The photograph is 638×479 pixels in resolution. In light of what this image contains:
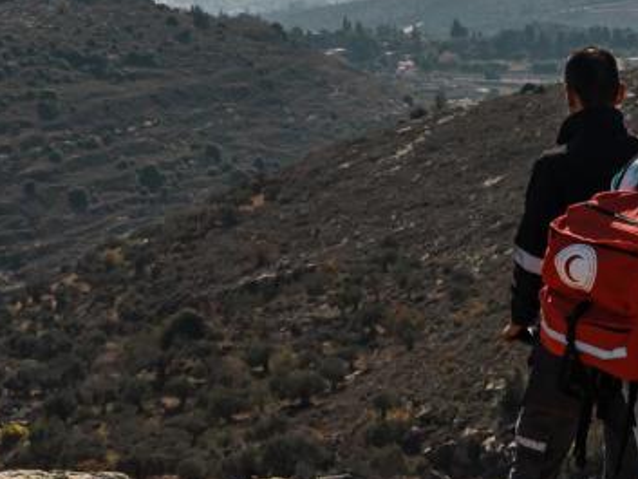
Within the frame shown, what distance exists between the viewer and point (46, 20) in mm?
76479

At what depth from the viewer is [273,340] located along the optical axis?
2530 centimetres

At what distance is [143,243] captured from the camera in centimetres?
3937

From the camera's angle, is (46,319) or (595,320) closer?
(595,320)

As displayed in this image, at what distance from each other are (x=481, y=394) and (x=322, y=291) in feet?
30.5

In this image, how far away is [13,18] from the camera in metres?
75.4

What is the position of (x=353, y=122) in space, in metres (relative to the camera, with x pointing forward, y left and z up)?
(73.54, -1.96, 6.60)

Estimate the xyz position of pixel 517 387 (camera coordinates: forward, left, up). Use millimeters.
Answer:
(17847, -2729, -2033)

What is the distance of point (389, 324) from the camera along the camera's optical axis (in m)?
23.6

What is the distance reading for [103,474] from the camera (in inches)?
347

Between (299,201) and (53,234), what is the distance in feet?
70.2

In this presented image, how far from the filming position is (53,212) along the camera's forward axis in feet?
189

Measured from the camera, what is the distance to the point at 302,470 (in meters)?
16.0

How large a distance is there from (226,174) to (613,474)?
5896 cm

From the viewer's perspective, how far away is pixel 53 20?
251 ft

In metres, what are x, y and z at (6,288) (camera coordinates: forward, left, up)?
(49.60, 11.50, -1.79)

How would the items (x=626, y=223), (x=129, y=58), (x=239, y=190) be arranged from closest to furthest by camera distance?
1. (x=626, y=223)
2. (x=239, y=190)
3. (x=129, y=58)

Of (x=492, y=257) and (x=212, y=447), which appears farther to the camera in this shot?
(x=492, y=257)

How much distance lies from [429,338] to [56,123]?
45585 mm

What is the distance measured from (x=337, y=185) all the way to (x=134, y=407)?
49.3 ft

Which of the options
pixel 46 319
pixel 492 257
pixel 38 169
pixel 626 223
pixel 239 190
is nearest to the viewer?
pixel 626 223

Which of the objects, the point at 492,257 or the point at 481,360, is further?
the point at 492,257

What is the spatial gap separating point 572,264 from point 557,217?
38cm
